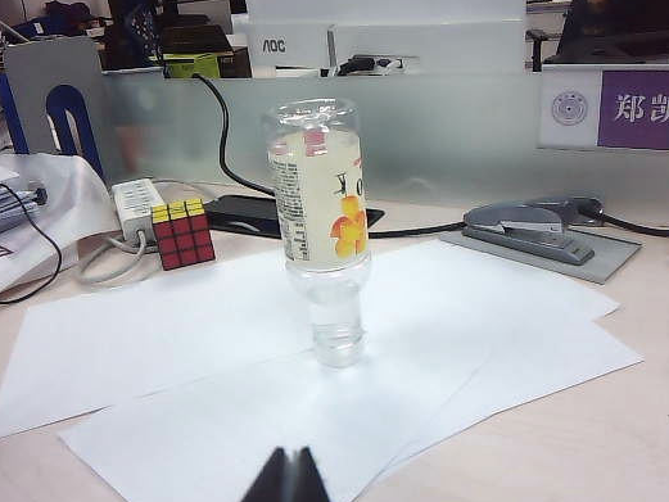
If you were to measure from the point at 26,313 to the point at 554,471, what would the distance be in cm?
51.0

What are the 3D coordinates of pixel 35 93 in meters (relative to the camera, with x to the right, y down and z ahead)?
(-0.433, -0.229, 0.850)

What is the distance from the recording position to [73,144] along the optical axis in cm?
91.7

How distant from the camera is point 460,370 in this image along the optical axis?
1.446 feet

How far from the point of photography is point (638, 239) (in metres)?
0.600

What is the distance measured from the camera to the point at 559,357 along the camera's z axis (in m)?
0.442

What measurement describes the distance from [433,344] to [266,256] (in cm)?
25.6

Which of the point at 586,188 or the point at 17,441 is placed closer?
the point at 17,441

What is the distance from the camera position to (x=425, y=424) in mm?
394

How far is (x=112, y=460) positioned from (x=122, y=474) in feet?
0.056

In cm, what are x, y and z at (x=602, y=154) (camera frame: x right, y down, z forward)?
(28.6, -10.3, 61.7)

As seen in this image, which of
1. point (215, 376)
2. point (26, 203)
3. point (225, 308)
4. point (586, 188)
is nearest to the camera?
point (215, 376)

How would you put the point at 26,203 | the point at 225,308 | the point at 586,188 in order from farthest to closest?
the point at 26,203 → the point at 586,188 → the point at 225,308

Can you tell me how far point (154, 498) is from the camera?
36.4 centimetres

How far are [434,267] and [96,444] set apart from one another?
0.341 m

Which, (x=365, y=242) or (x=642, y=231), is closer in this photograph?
(x=365, y=242)

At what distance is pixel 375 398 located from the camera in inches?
16.65

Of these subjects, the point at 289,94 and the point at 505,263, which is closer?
the point at 505,263

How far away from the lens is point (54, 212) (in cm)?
74.4

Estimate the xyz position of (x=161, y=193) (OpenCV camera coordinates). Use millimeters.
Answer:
(-268, -90, 908)

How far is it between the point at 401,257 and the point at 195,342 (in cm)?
23.1

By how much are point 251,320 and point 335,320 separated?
0.125 metres

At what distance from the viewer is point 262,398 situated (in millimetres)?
437
